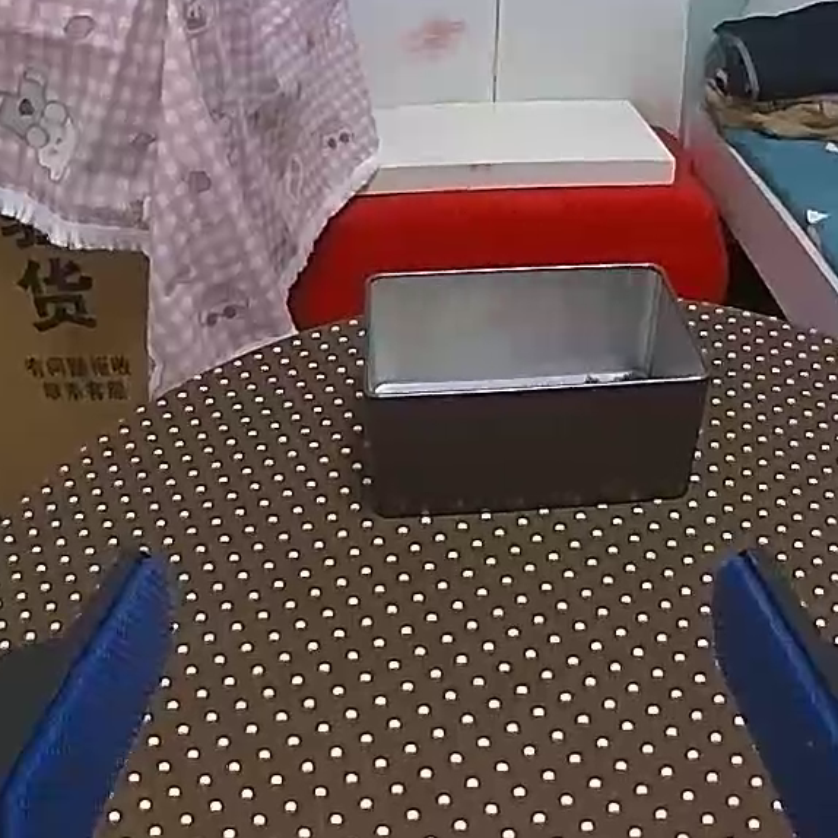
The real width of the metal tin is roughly 5.6 inches.
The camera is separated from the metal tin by 14.2 inches.
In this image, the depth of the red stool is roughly 59.7 inches.
